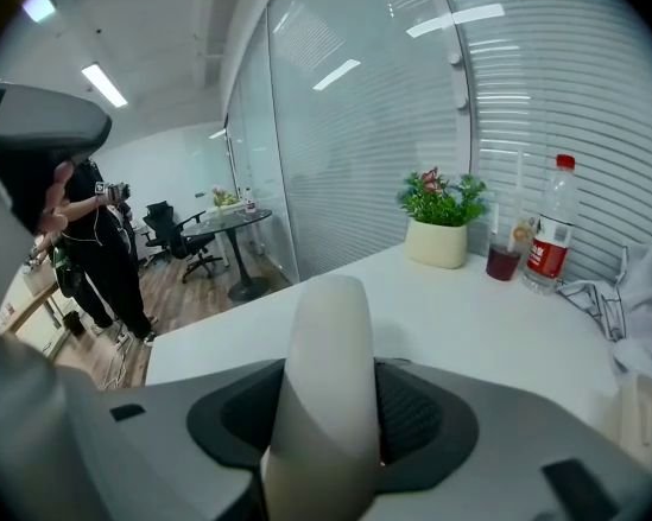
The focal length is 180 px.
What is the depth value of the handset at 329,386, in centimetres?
8.7 cm

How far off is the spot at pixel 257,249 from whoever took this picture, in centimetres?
261.5 cm

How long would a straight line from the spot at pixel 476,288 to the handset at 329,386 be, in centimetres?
27.7 cm

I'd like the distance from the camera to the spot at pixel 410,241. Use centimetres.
33.3 cm

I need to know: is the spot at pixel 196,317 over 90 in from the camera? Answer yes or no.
no

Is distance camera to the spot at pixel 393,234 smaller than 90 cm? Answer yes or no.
yes

